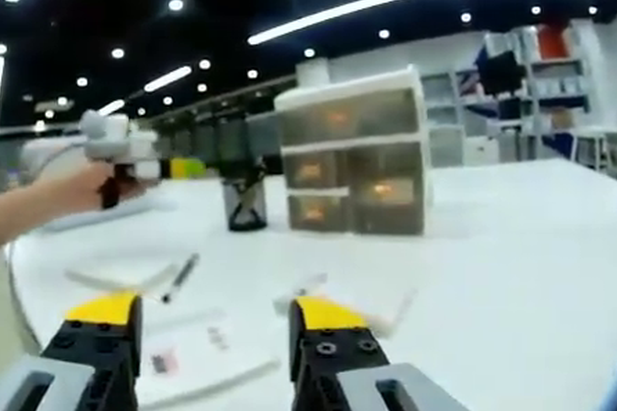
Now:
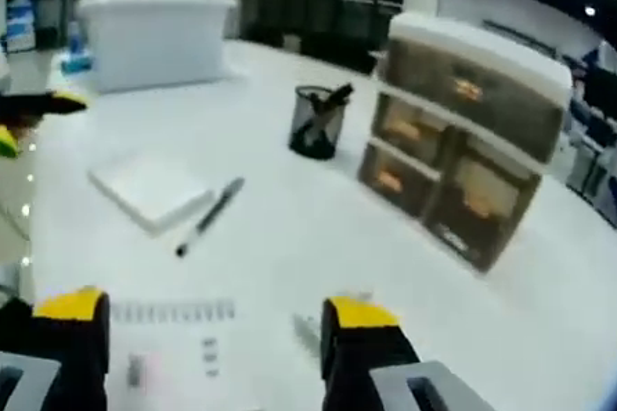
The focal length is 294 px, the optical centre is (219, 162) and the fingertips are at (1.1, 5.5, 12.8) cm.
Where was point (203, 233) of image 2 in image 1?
[180, 286]
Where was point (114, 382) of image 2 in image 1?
[145, 372]
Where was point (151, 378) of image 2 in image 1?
[173, 364]
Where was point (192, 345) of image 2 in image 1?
[201, 334]
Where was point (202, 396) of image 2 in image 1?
[221, 364]
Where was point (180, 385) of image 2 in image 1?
[199, 362]
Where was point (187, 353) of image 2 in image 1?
[198, 341]
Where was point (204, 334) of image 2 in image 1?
[207, 326]
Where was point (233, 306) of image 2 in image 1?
[223, 311]
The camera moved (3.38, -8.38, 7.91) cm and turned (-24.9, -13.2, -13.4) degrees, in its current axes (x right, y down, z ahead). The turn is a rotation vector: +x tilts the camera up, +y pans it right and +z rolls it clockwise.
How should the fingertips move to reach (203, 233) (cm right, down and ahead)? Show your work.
In image 1: (180, 286)
Lens distortion: too large to triangulate
Estimated depth ≈ 31.5 cm
Right of the camera ≈ -1.7 cm
Down from the camera ≈ 7.8 cm
Offset = (right, down, depth) − fingertips = (-1.7, 7.8, 31.5) − (1.1, 5.5, 12.8) = (-2.8, 2.3, 18.7) cm
Is that point where the fingertips would close? no
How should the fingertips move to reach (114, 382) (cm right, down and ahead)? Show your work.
In image 1: (145, 372)
Lens distortion: too large to triangulate
Estimated depth ≈ 13.7 cm
Right of the camera ≈ -6.6 cm
Down from the camera ≈ 13.9 cm
Offset = (right, down, depth) − fingertips = (-6.6, 13.9, 13.7) − (1.1, 5.5, 12.8) = (-7.7, 8.4, 0.9) cm
Is that point where the fingertips would close? no
